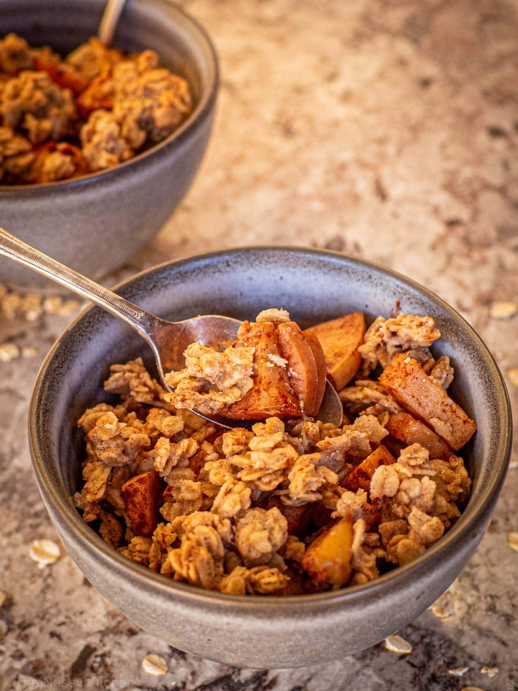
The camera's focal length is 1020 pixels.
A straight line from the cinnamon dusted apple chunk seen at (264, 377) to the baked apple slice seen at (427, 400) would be 48 mm long.
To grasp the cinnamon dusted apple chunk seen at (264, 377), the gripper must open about 29 mm.
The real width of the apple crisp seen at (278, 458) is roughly 112 mm.
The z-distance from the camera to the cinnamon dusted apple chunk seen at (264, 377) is 304 mm.
